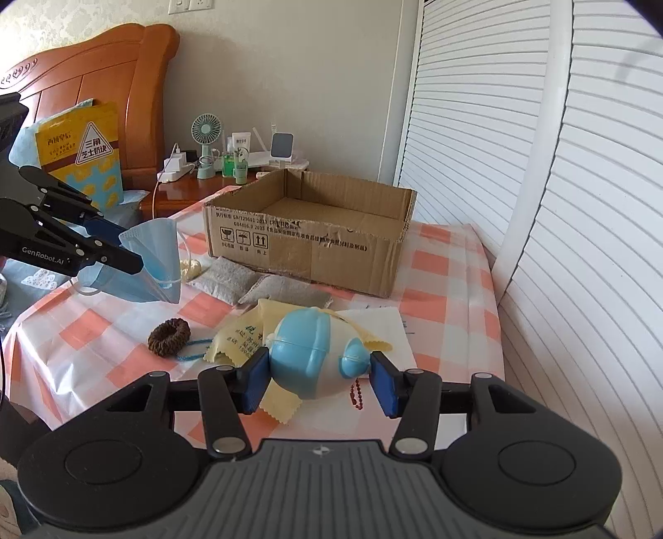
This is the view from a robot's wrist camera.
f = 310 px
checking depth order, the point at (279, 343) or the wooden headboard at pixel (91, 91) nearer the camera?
The point at (279, 343).

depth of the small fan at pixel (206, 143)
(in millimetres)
848 millimetres.

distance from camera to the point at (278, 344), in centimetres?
12.7 centimetres.

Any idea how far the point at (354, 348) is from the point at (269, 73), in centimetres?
109.9 centimetres.

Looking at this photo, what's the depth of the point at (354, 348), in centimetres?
12.6 centimetres.

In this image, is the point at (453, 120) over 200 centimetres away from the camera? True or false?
False.

